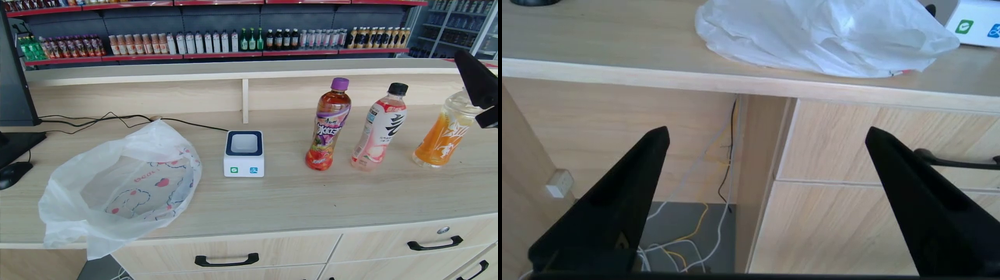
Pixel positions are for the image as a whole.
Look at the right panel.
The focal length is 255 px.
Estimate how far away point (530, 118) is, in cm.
83.1
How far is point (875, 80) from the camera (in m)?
0.249
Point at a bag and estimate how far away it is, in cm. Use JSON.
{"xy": [821, 35], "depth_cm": 21.2}
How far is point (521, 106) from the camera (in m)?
0.802
